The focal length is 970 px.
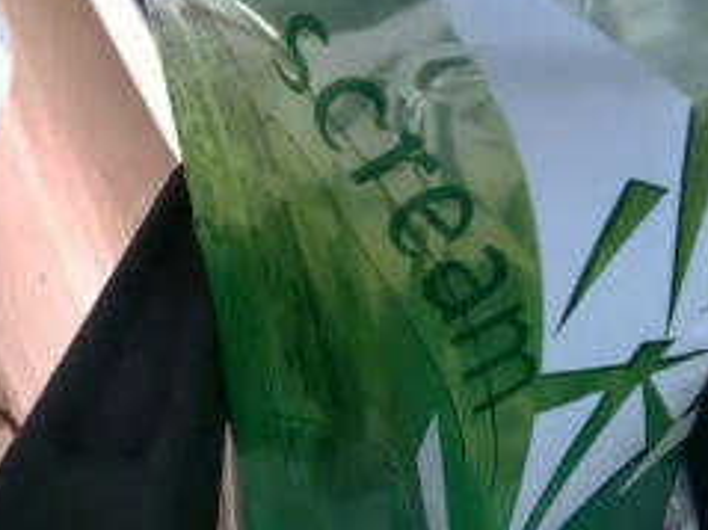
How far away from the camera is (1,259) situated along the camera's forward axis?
57.5 cm

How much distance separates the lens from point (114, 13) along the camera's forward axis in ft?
1.65

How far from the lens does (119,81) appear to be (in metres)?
0.58

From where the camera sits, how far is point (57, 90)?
0.59 meters

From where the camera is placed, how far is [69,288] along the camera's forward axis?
576mm

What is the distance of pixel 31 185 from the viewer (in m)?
0.58

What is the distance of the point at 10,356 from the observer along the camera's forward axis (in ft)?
1.85

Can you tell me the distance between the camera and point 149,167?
58.2 cm

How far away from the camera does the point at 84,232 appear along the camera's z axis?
1.900 ft
